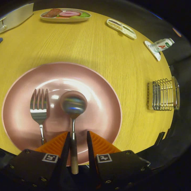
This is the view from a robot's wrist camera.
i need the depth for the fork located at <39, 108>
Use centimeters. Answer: Roughly 11 cm.
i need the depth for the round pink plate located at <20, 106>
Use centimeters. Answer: Roughly 11 cm.
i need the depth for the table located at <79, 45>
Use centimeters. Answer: Roughly 18 cm.
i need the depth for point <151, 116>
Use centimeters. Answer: Roughly 25 cm.
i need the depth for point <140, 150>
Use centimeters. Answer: Roughly 23 cm.
